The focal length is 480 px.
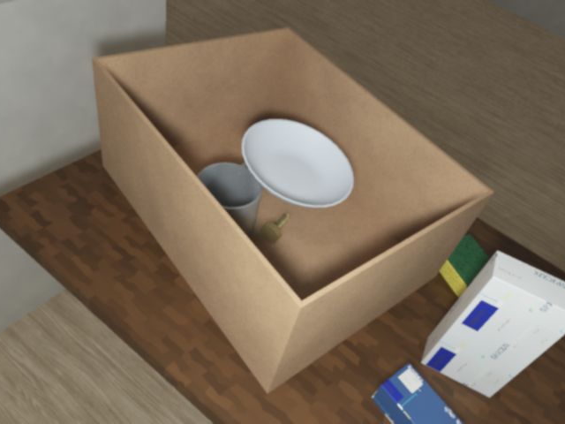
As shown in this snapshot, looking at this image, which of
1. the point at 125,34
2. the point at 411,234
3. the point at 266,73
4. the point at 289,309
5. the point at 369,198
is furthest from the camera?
the point at 125,34

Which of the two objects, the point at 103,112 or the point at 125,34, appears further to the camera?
the point at 125,34

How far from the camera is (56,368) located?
1.15 metres

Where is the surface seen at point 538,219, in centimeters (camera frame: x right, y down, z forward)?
(102.5, 3.0, 186.1)

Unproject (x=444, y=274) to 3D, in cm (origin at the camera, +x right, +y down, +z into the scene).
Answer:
(23.0, 8.8, 66.9)

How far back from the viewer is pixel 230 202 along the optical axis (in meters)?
0.67

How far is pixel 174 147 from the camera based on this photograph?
75.2 centimetres

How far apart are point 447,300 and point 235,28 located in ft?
7.02

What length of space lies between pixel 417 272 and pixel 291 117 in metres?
0.35

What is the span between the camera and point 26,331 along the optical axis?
1.20 metres

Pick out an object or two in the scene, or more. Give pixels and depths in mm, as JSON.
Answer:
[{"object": "box", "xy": [501, 324], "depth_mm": 478}, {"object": "bolt", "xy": [274, 230], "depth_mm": 636}, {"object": "bowl", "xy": [297, 163], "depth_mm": 666}]

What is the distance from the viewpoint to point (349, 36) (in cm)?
265.1

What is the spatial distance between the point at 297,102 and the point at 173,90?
20.1 centimetres

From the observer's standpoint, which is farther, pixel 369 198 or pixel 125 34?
pixel 125 34

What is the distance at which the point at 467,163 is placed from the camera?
2030 millimetres

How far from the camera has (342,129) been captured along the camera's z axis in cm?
71.3

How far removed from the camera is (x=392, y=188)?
2.212 ft

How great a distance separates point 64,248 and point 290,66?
42.1 cm
